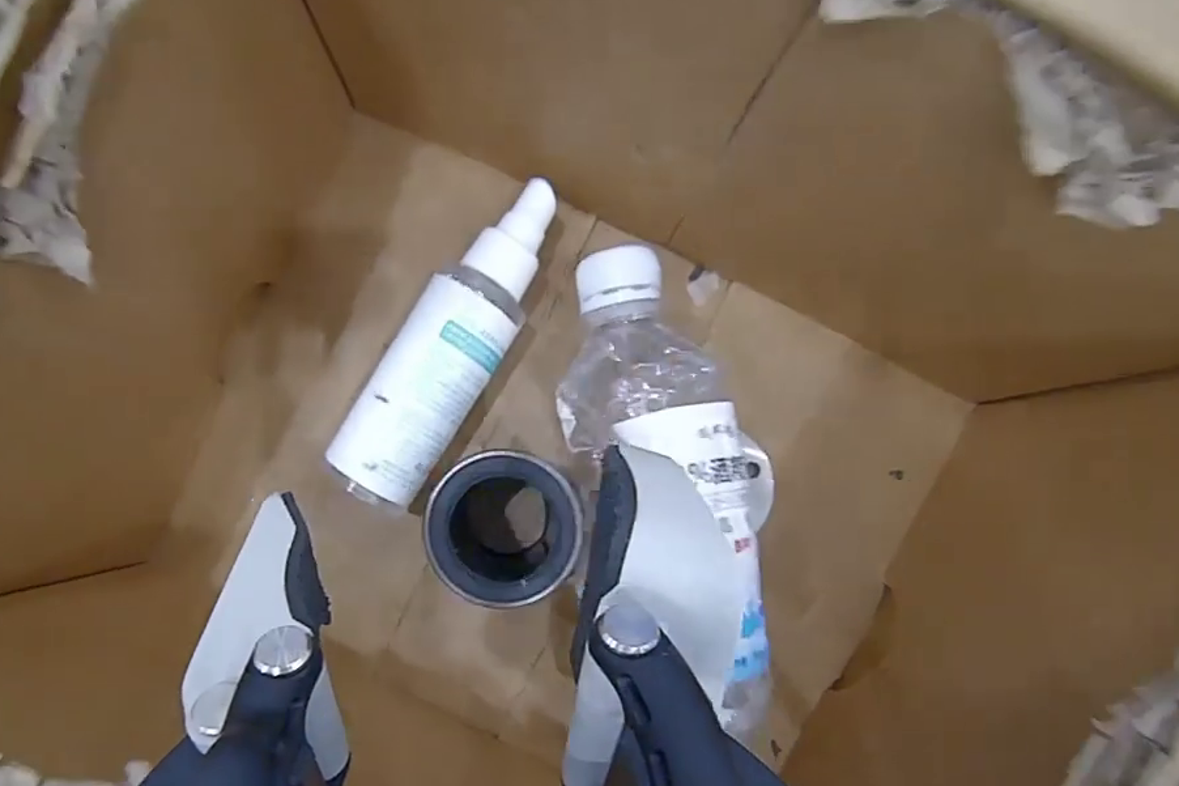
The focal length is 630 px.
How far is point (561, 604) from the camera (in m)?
0.269
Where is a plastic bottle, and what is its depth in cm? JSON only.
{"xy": [462, 326], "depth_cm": 23.4}
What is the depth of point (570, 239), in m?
0.261
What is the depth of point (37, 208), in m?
0.140
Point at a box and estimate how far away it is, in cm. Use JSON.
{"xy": [1008, 191], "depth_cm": 14.0}
